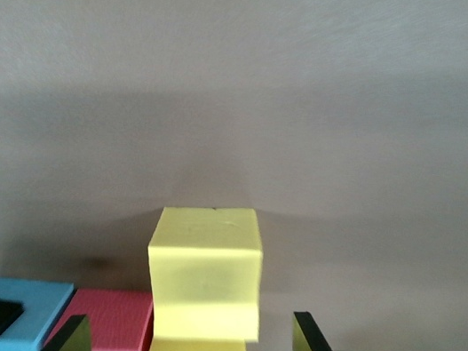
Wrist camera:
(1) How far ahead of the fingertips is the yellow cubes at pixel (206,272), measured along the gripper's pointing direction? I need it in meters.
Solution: Roughly 0.022 m ahead of the tips.
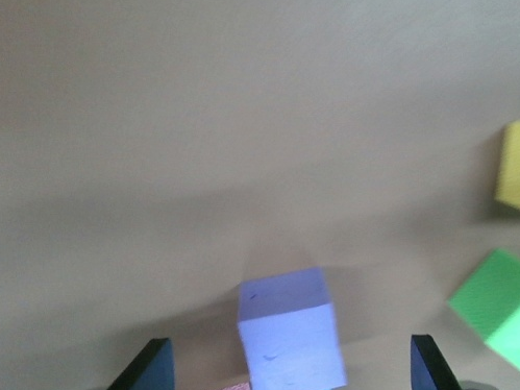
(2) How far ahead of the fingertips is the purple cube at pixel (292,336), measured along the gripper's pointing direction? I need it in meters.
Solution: Roughly 0.073 m ahead of the tips.
